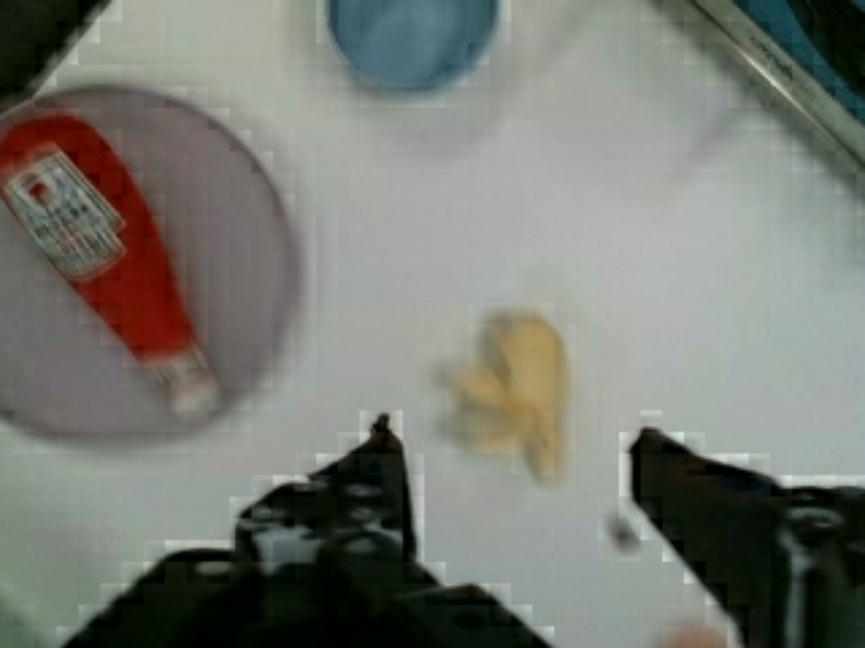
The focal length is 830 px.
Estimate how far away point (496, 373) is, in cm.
56.7
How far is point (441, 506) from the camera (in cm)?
56.9
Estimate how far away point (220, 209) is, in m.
0.57
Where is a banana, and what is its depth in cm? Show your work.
Pixel: (517, 387)
Edges: (506, 450), (512, 315)
Apparent size = √((512 - 506)² + (450 - 315)²) = 135 px
True size ≈ 9.2 cm
Distance = focal length × true size / apparent size = 830 × 9.2 / 135 = 56.6 cm
